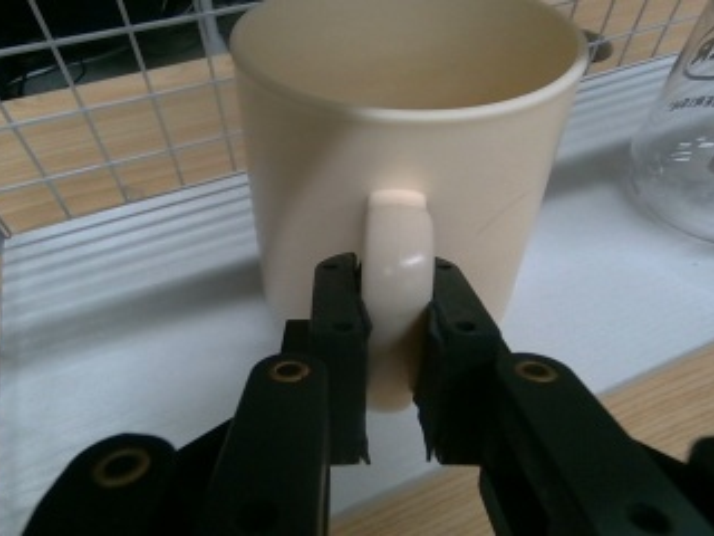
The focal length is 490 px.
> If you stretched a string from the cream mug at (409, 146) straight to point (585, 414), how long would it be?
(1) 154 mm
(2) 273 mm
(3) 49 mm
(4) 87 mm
3
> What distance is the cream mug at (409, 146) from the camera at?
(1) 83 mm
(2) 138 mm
1
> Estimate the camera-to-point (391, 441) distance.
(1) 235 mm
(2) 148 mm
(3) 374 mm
2
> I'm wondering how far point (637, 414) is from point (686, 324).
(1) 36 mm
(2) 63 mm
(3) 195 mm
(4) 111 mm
1
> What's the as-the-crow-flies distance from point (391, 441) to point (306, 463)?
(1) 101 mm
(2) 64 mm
1
